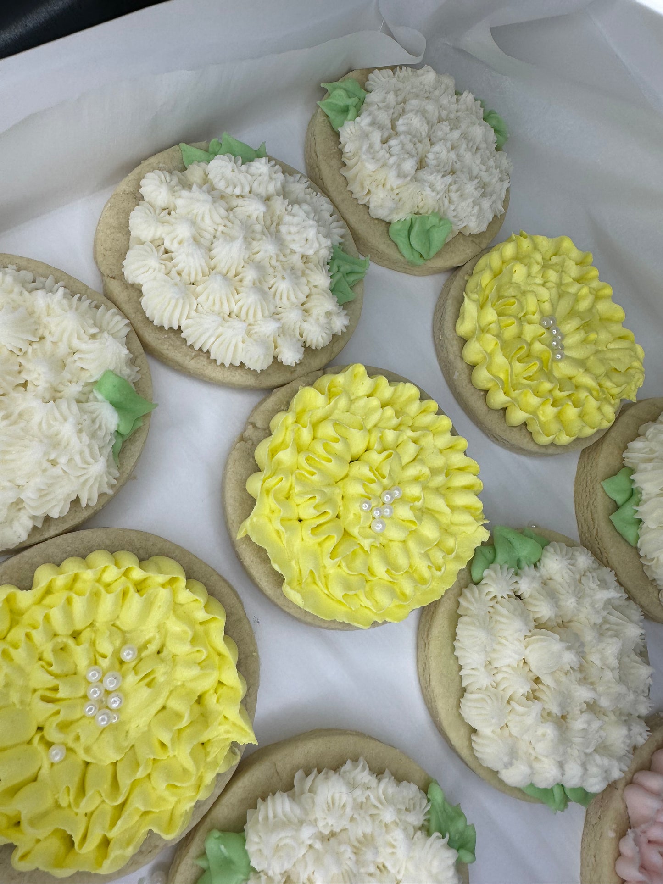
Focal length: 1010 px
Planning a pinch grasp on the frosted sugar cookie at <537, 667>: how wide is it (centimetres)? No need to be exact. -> 8
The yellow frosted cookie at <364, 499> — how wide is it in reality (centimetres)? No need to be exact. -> 6
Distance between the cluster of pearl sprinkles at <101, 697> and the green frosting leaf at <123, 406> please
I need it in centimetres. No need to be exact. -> 7
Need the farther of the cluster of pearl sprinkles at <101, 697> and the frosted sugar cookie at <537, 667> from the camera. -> frosted sugar cookie
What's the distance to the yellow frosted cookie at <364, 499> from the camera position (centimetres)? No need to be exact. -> 25
